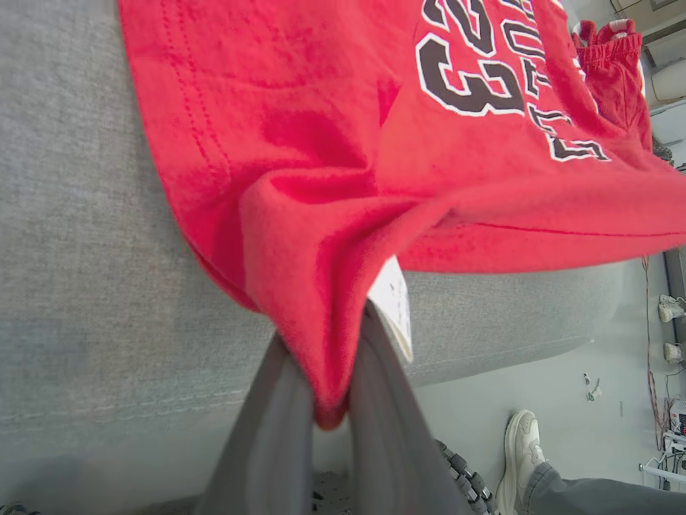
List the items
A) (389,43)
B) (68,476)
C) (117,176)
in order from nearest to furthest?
(117,176) < (389,43) < (68,476)

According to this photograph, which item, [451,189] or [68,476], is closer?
[451,189]

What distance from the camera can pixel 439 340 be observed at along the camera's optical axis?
21.7cm

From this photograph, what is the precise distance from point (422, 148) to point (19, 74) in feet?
0.457

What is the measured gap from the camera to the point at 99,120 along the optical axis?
0.087 meters

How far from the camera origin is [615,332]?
5.463 feet

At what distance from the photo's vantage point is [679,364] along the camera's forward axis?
244.0 centimetres

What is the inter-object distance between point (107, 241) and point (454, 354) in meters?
0.211

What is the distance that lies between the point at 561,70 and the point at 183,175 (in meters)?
0.305

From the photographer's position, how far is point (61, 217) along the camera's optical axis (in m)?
0.085

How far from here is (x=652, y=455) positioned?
1966mm

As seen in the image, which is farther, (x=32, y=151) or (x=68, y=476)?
(x=68, y=476)

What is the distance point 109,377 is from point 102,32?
0.101 m

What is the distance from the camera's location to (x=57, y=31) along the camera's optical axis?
0.256 feet

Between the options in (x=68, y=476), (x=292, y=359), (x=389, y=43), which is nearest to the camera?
(x=292, y=359)

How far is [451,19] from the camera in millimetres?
187

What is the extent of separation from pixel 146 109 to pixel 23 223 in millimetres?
43

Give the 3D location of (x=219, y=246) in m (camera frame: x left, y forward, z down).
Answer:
(0.039, 0.107, -0.003)

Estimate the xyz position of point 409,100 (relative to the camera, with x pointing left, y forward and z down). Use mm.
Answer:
(-30, 156, -70)

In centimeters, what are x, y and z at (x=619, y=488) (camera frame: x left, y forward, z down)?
(-53.7, 69.1, 45.0)

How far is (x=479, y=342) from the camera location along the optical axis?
25.1cm

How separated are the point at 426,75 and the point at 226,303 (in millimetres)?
140

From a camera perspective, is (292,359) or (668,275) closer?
(292,359)
